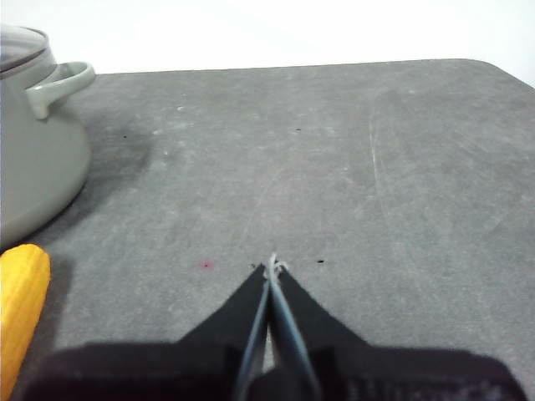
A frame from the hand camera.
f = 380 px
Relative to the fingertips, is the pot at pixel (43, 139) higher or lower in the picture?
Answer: higher
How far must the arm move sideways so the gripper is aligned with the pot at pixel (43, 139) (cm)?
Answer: 18.2 centimeters left
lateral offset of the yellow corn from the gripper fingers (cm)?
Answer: 16.8 centimeters left
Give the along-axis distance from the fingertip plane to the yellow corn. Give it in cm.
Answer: approximately 11.7 centimeters
